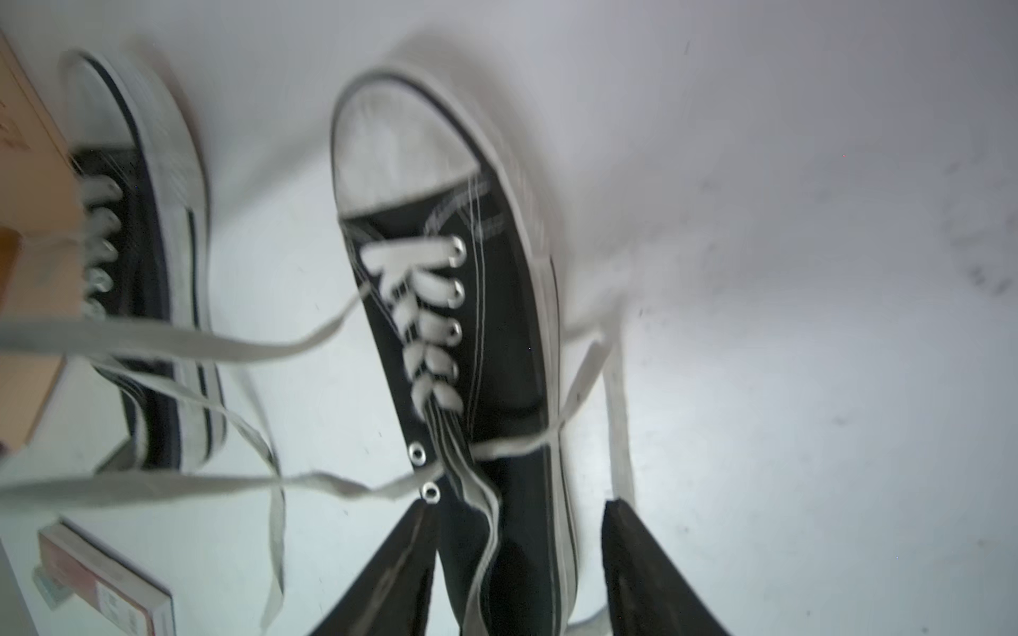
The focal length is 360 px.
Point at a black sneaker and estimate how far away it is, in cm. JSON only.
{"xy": [440, 219], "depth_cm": 14.4}
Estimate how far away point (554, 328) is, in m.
0.16
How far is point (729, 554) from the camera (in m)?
0.16
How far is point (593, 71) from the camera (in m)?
0.15
